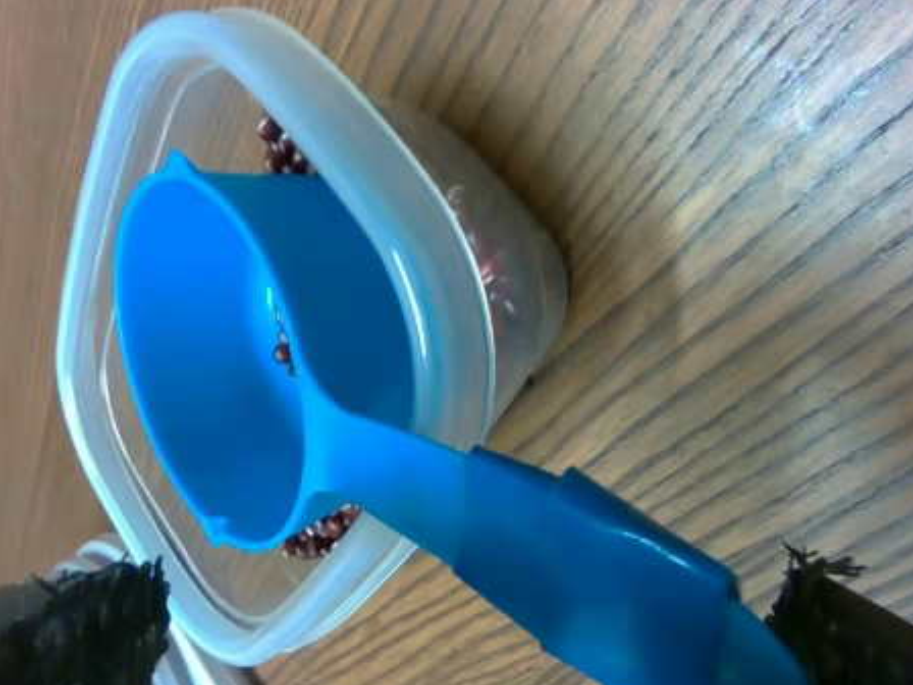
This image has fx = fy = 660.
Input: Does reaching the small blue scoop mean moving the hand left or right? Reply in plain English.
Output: Left, judging by the image.
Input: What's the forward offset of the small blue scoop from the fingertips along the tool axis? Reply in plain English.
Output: 3.7 inches.
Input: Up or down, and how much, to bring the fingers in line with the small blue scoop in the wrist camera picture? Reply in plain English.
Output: Around 0.6 inches up, I think.
